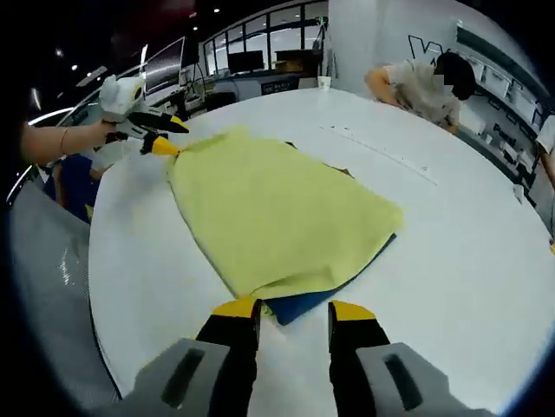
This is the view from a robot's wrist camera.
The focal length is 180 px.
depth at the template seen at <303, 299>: 14.1cm.
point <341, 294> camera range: 14.9cm.
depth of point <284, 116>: 46.3cm.
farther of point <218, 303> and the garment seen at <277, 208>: The garment seen at <277, 208>.
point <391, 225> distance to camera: 18.9cm.
